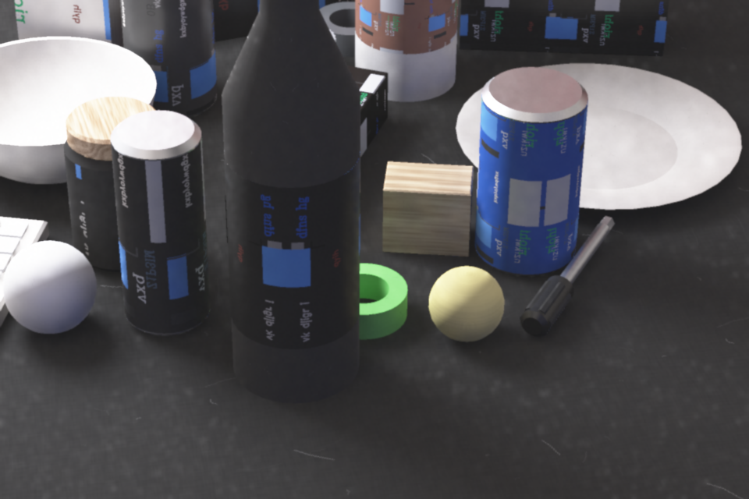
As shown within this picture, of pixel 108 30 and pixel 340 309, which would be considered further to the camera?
pixel 108 30

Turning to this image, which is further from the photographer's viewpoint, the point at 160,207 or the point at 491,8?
the point at 491,8

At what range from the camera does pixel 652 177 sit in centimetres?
130.4

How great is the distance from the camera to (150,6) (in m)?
1.314

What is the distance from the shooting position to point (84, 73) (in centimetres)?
135.9

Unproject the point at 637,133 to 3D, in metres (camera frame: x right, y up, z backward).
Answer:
(0.190, 0.083, -1.352)

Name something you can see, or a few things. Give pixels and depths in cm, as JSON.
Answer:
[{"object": "block", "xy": [427, 209], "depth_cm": 121.0}]

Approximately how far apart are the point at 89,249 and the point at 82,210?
0.029 m

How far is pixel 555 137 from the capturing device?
3.768 ft

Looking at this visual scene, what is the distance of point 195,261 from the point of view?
44.51 inches

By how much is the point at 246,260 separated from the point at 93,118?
0.591 feet

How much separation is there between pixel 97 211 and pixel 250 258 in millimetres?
166

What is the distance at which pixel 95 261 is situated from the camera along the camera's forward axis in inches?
47.35

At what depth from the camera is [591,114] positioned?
4.511 ft

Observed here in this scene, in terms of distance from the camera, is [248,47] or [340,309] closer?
[248,47]

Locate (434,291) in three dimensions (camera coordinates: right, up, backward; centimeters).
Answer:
(3.7, -2.6, -113.7)

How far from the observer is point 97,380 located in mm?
1118

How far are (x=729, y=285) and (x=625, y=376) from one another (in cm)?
12.3
